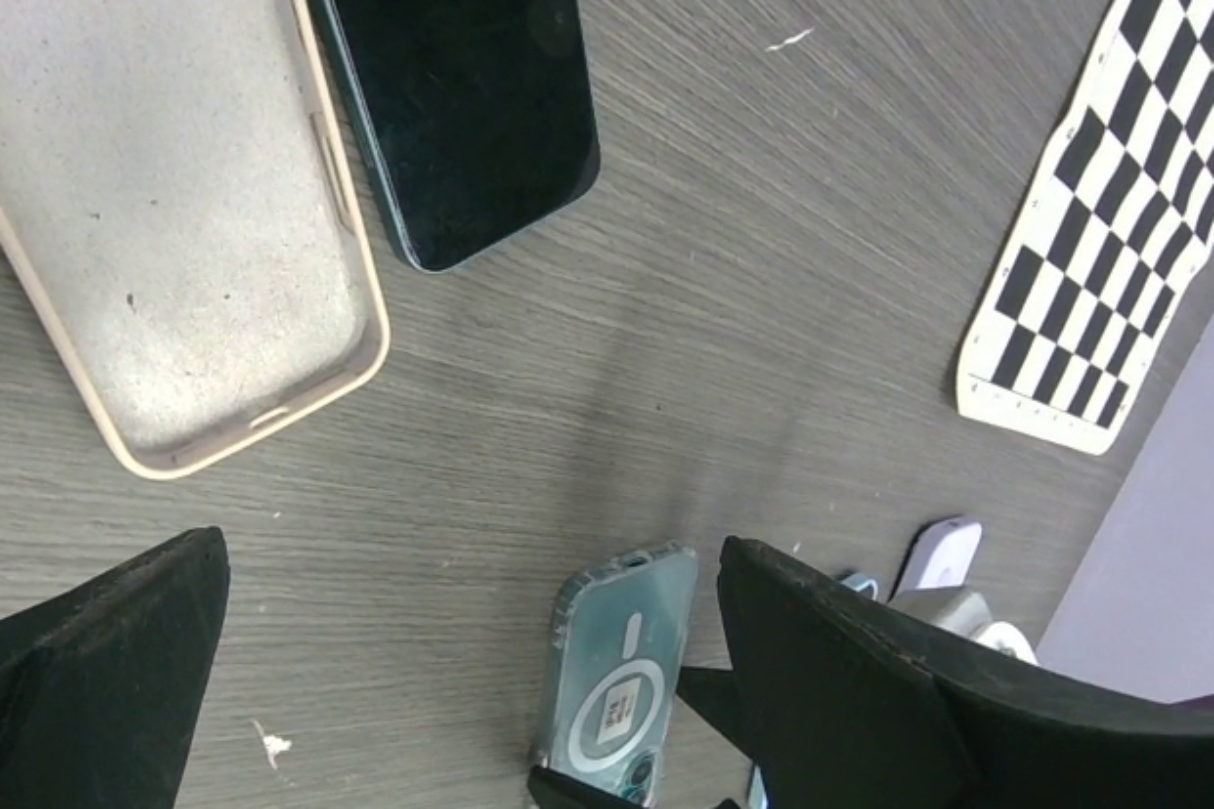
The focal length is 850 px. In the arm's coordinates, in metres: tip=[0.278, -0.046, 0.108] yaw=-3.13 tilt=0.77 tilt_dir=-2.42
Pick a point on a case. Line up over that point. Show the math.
Case: pixel (124, 90)
Going straight down, the gripper lands at: (258, 401)
Gap right in the picture ≈ -0.024 m
Gap up in the picture ≈ 0.074 m
Picture right, in the arm's axes = (cos(yaw), sin(yaw)) = (cos(-3.13), sin(-3.13)) = (-1.000, -0.012)
Picture up, in the arm's axes = (-sin(yaw), cos(yaw)) = (0.012, -1.000)
Move = gap right × picture right + gap up × picture up = -0.024 × (-1.000, -0.012) + 0.074 × (0.012, -1.000) = (0.025, -0.074) m
Target = tip + move = (0.278, -0.046) + (0.025, -0.074) = (0.303, -0.120) m
Length of the move = √(0.025² + (-0.074)²) = 0.078 m
Lined up already (within 0.02 m)? 0.078 ≥ 0.02, so no
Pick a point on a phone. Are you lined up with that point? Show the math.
Phone: pixel (458, 59)
Going straight down, the gripper lands at: (258, 401)
Gap right in the picture ≈ 0.057 m
Gap up in the picture ≈ 0.081 m
Picture right, in the arm's axes = (cos(yaw), sin(yaw)) = (cos(-3.13), sin(-3.13)) = (-1.000, -0.012)
Picture up, in the arm's axes = (-sin(yaw), cos(yaw)) = (0.012, -1.000)
Move = gap right × picture right + gap up × picture up = 0.057 × (-1.000, -0.012) + 0.081 × (0.012, -1.000) = (-0.056, -0.082) m
Target = tip + move = (0.278, -0.046) + (-0.056, -0.082) = (0.222, -0.128) m
Length of the move = √((-0.056)² + (-0.082)²) = 0.099 m
Lined up (within 0.02 m)? 0.099 ≥ 0.02, so no
